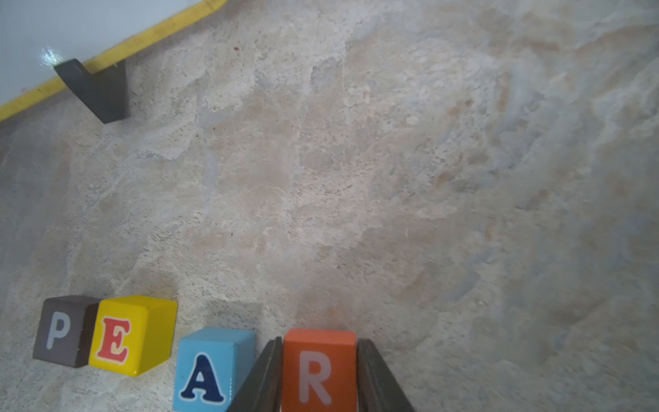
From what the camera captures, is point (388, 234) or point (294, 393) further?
point (388, 234)

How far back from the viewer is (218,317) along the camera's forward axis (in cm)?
12.6

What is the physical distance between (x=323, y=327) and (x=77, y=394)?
0.155 m

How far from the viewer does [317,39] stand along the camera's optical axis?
0.138m

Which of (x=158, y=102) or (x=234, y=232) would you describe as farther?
(x=158, y=102)

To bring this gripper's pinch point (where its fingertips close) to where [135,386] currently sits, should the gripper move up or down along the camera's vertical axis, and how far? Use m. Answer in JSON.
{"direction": "down", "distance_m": 0.037}

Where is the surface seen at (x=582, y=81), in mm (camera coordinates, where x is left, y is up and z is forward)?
(-122, 59, 107)

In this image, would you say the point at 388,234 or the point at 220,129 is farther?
the point at 220,129

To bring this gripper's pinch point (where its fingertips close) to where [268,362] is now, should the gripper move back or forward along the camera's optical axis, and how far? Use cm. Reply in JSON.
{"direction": "back", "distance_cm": 2.0}

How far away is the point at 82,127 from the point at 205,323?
16.1cm

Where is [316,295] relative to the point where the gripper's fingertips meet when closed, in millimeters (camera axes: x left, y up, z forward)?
(2, 14, 22)

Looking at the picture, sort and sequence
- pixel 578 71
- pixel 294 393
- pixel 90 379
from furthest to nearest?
pixel 90 379, pixel 578 71, pixel 294 393

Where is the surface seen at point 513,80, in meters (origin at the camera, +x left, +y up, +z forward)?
(-0.096, 0.063, 0.113)

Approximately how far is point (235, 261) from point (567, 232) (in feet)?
0.520

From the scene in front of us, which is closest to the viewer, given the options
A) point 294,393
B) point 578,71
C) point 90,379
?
point 294,393

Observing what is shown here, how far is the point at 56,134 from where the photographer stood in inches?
6.66

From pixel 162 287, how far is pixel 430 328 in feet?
0.479

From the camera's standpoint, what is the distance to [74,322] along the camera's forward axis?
125 mm

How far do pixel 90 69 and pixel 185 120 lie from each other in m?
0.059

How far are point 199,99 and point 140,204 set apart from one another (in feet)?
0.239

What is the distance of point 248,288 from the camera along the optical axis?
0.125 metres

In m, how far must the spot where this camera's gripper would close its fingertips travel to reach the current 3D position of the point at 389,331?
0.035

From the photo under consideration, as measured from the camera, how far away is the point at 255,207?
0.131m

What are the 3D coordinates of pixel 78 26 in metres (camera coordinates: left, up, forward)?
(0.129, 0.097, 0.125)

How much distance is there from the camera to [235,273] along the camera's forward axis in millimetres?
128

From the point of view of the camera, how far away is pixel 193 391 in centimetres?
10.3

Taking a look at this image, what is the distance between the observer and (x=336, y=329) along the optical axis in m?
0.113
